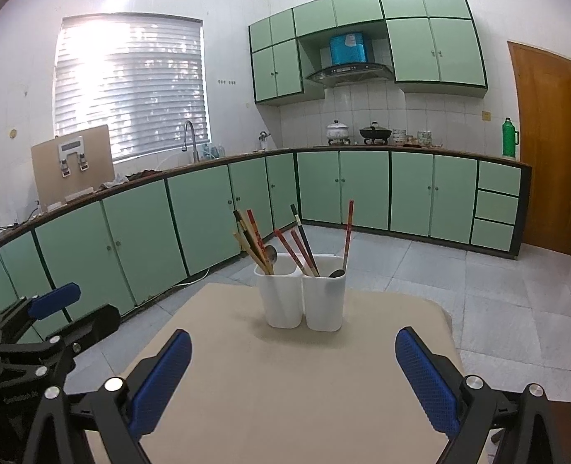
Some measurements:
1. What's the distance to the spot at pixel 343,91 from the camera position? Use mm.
2418 millimeters
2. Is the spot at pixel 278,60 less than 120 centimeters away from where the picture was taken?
No
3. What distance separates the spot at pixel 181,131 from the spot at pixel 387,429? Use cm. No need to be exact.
235 centimeters
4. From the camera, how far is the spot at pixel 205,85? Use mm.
2076 millimeters
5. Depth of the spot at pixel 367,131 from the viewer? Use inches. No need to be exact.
83 inches
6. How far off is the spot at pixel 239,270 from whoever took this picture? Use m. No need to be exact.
1.80 meters
